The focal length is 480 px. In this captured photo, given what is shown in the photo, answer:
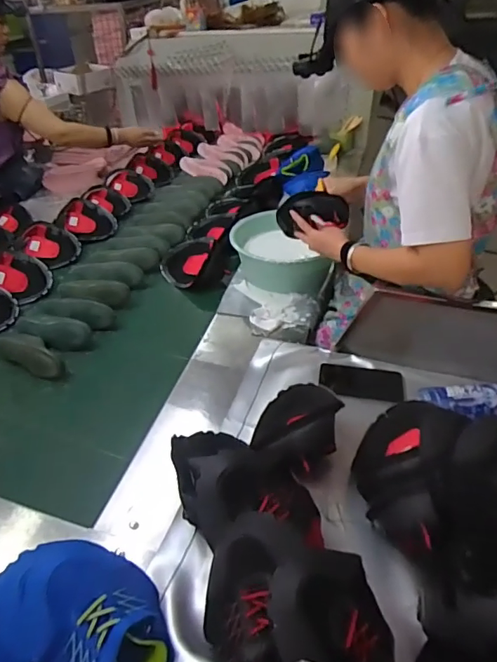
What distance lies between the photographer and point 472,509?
64.3 centimetres

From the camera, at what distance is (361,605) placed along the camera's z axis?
0.600 metres

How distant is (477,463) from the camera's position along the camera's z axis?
0.659 meters

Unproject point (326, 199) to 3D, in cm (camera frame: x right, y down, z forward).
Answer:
(17.0, -29.3, 107.9)

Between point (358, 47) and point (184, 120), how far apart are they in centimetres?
168.9

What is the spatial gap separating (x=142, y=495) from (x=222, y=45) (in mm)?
2088

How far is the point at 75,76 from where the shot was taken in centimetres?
217.6

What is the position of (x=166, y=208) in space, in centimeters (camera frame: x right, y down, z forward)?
(-30.3, -44.6, 171.0)

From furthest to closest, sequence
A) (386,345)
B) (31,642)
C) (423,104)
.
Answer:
(386,345) > (423,104) > (31,642)

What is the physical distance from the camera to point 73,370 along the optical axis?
114.9 centimetres

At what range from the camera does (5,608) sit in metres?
0.607

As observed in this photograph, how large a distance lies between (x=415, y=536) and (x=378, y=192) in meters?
0.645

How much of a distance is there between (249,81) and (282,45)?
0.214m

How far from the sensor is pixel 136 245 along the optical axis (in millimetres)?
1483

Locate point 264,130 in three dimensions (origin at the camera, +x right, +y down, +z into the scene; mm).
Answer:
(75, -995, 2363)

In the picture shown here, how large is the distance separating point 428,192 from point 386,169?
0.411 feet

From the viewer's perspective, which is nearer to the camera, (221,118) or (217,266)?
(217,266)

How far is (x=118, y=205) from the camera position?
5.917ft

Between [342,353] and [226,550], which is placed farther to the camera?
[342,353]

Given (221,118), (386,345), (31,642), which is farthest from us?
(221,118)

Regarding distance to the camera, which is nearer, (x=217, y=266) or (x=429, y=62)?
(x=429, y=62)

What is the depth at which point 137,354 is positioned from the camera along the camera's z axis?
1.231m

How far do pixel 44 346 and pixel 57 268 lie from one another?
0.391 m
